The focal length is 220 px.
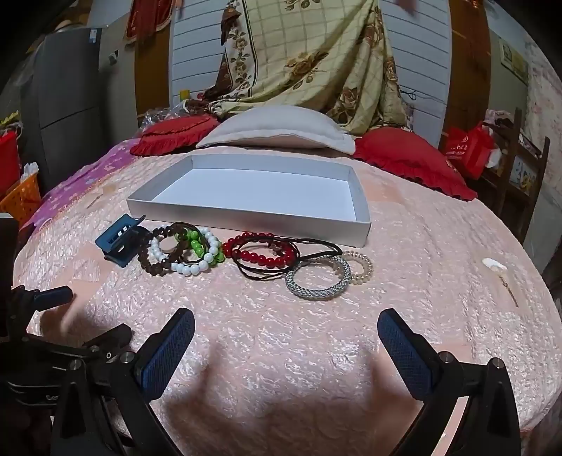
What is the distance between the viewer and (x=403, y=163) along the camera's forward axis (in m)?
0.46

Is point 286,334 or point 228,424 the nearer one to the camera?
point 228,424

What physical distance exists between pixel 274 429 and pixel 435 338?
15.0cm

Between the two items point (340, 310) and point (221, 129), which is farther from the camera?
point (221, 129)

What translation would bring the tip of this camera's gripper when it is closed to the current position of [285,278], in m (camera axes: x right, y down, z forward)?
(0.001, -0.010, 0.072)

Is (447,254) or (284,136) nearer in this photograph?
(447,254)

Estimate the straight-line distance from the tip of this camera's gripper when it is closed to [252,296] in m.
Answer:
0.06

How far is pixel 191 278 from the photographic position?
0.19m

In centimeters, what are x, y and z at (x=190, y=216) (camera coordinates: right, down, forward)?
(-11.5, -4.1, 25.1)

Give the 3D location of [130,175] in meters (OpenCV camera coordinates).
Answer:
(-0.383, -0.186, 0.424)

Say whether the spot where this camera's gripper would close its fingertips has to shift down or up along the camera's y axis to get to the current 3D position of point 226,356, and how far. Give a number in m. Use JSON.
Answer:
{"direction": "down", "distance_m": 0.041}

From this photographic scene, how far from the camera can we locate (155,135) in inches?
20.73

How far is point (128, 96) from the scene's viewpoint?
1.02m

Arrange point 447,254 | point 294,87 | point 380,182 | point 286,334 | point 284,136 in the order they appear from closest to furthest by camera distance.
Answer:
point 286,334
point 447,254
point 380,182
point 284,136
point 294,87

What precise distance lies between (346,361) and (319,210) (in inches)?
8.18

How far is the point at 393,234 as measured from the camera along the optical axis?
26.2cm

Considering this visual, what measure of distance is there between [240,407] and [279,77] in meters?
1.19

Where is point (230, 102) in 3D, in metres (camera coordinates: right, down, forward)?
(-0.256, -0.721, 0.864)

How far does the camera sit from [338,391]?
121mm

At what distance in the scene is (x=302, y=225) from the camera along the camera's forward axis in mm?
232

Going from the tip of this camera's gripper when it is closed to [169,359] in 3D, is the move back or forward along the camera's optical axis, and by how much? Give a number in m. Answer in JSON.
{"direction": "back", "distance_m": 0.055}

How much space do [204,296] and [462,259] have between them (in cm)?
32.6

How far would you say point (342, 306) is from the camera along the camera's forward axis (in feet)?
0.58

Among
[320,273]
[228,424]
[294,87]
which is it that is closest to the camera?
[228,424]

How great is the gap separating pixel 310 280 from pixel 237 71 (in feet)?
3.96

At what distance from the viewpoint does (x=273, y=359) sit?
14.0 cm

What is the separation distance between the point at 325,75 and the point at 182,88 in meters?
0.93
